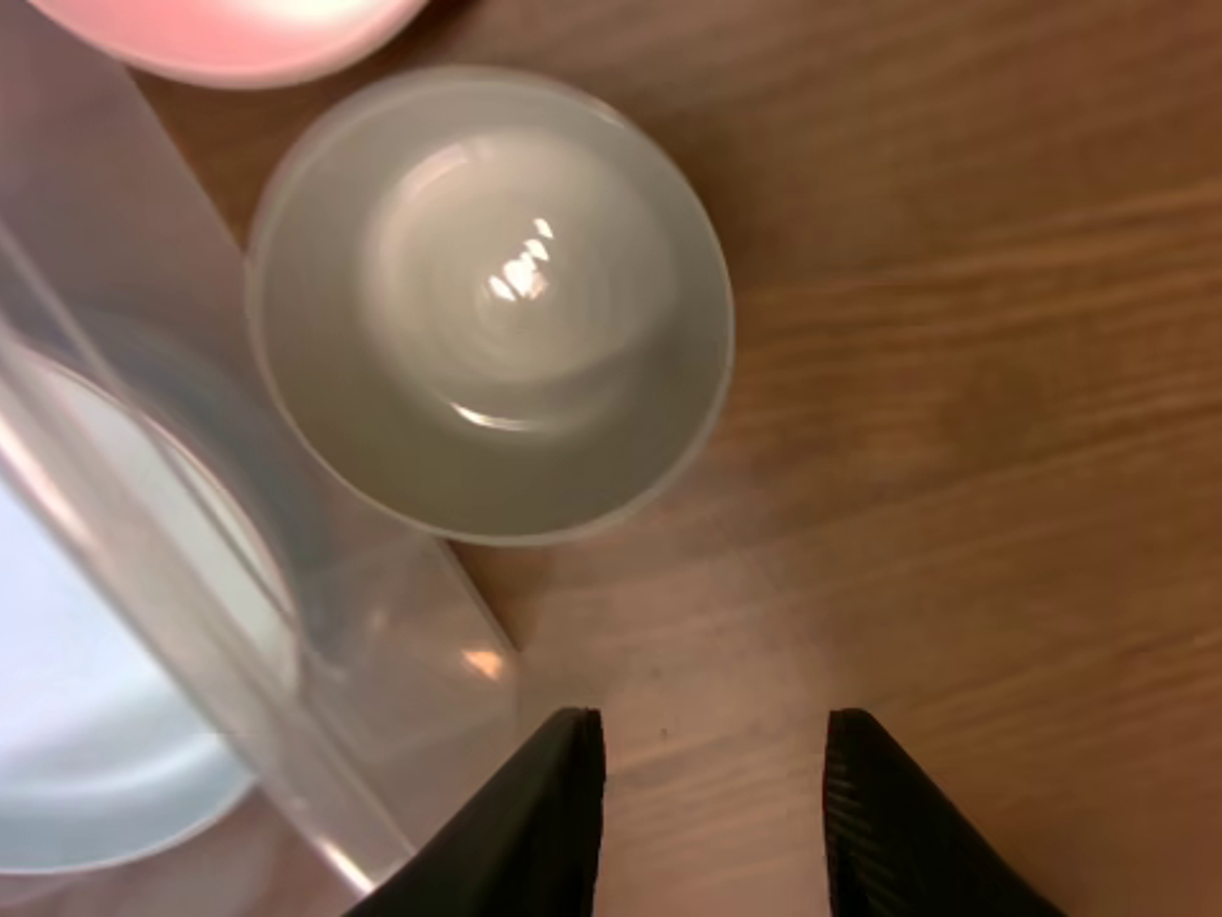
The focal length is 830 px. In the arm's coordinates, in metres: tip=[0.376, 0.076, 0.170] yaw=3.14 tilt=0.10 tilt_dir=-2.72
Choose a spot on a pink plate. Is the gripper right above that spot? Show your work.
Pink plate: at (215, 42)
Where the gripper would land: (650, 354)
Error right in the picture: about -0.109 m
Error up in the picture: about 0.087 m
Picture right, in the arm's axes = (cos(yaw), sin(yaw)) = (cos(3.14), sin(3.14)) = (-1.000, 0.002)
Picture up, in the arm's axes = (-sin(yaw), cos(yaw)) = (-0.002, -1.000)
Move = error right * picture right + error up * picture up = -0.109 * (-1.000, 0.002) + 0.087 * (-0.002, -1.000) = (0.109, -0.087) m
New position = tip + move = (0.376, 0.076) + (0.109, -0.087) = (0.485, -0.011) m
Length of the move = sqrt(0.109^2 + (-0.087)^2) = 0.139 m
Lined up (within 0.02 m)? 0.139 >= 0.02, so no
